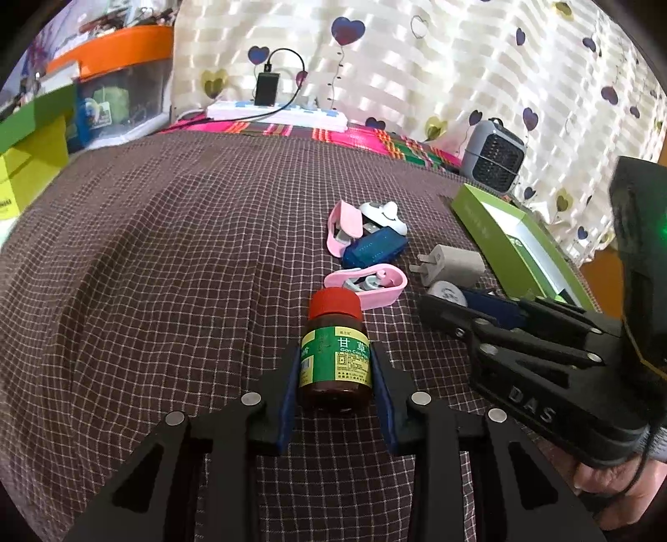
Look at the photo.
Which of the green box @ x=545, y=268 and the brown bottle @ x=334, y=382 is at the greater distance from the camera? the green box
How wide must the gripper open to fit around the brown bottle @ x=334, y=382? 2.8 cm
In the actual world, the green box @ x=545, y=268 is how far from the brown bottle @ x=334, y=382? 34.1 cm
